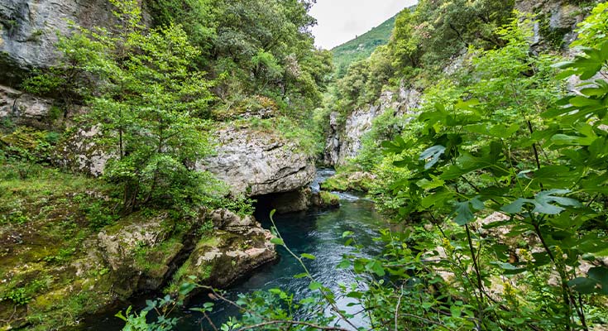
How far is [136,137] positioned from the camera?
5809 millimetres

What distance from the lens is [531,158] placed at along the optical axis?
5.53m

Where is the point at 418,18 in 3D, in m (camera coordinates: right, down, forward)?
(8.73, -11.15, 17.30)

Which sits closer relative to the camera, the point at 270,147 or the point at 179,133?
the point at 179,133

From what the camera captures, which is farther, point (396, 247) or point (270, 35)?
point (270, 35)

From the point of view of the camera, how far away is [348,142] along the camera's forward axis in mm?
24812

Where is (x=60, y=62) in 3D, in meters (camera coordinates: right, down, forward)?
(-7.83, -3.32, 7.34)

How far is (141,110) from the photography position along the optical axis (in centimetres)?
530

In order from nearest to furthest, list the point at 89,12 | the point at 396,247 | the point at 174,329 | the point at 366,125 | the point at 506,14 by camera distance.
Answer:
1. the point at 396,247
2. the point at 174,329
3. the point at 89,12
4. the point at 506,14
5. the point at 366,125

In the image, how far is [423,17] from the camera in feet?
55.3

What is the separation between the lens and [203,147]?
642 centimetres

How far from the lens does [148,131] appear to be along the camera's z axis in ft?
19.4

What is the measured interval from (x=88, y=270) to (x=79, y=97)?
22.6 feet

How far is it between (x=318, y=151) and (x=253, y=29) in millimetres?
7832

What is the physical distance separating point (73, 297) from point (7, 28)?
851 cm

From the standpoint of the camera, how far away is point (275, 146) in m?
10.4

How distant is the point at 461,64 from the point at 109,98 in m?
15.3

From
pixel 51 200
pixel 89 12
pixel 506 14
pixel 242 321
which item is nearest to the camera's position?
pixel 242 321

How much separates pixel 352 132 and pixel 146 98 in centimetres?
2097

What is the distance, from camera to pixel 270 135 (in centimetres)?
1067

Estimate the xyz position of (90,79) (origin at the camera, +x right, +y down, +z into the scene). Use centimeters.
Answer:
(-769, -309, 821)

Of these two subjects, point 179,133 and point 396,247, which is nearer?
point 396,247

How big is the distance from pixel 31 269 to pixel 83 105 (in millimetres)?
6507
